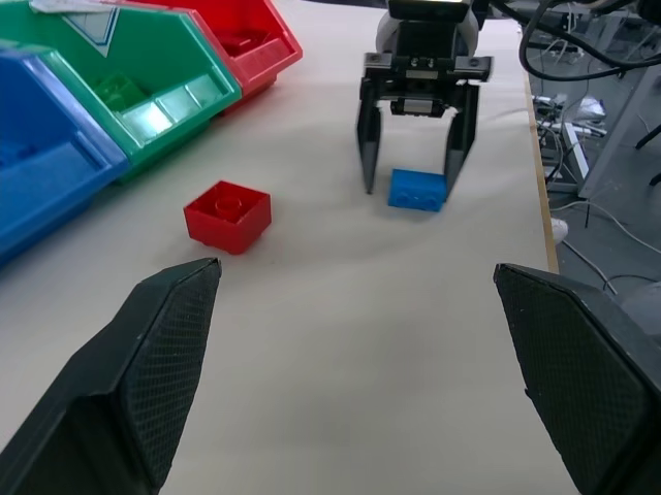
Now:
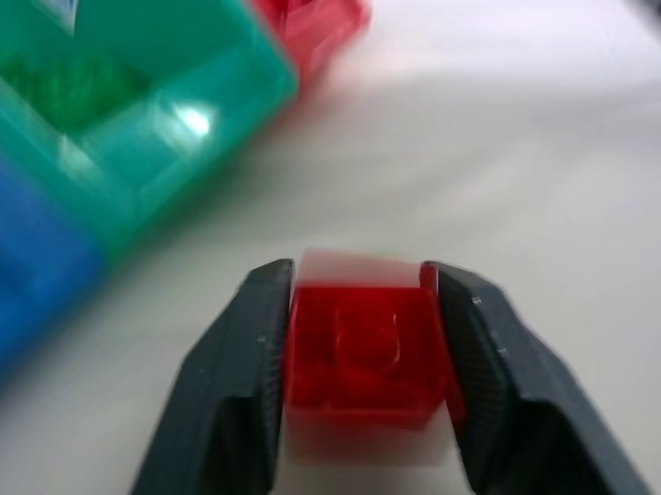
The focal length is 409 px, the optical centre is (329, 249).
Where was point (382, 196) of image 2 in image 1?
[289, 157]
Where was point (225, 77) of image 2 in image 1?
[197, 87]
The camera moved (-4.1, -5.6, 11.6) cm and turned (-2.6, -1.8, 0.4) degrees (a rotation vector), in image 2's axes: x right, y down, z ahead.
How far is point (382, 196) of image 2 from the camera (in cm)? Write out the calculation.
Same point in image 1: (289, 157)
Lens distortion: small
Corrected for the turn = (289, 157) rotated by (2.6, 1.8, -0.4) degrees = (301, 138)
Parallax in x = 301 - 382 = -81 px
Pixels from centre = 301 - 329 = -28 px
Depth = (focal length * move right - pixels from centre * move ahead) / parallax = (409 * (-4.1) - (-28) * 11.6) / (-81) = (-1676.9 - (-324.8)) / (-81) = -1352.1 / (-81) = 16.7 cm
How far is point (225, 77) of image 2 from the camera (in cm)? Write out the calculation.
Same point in image 1: (197, 87)
Lens distortion: small
Corrected for the turn = (197, 87) rotated by (2.6, 1.8, -0.4) degrees = (207, 68)
Parallax in x = 207 - 225 = -18 px
Pixels from centre = 207 - 329 = -122 px
Depth = (focal length * move right - pixels from centre * move ahead) / parallax = (409 * (-4.1) - (-122) * 11.6) / (-18) = (-1676.9 - (-1415.2)) / (-18) = -261.7 / (-18) = 14.5 cm
